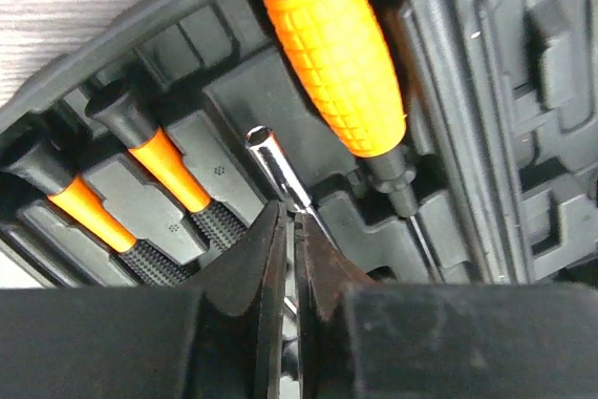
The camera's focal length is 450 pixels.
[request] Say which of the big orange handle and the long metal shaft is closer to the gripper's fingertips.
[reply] The long metal shaft
